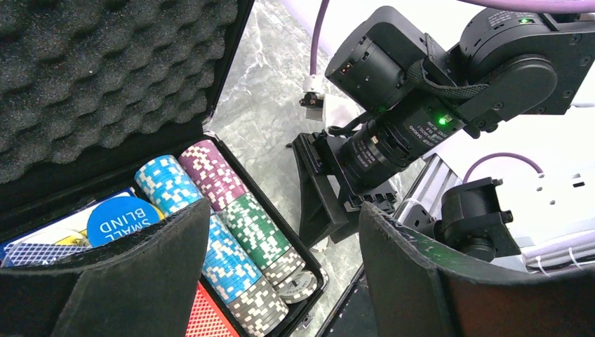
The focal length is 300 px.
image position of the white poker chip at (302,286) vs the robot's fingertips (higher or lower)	lower
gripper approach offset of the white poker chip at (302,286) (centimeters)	1.4
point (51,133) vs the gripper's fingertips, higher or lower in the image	higher
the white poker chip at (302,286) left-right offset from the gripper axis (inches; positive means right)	0.5
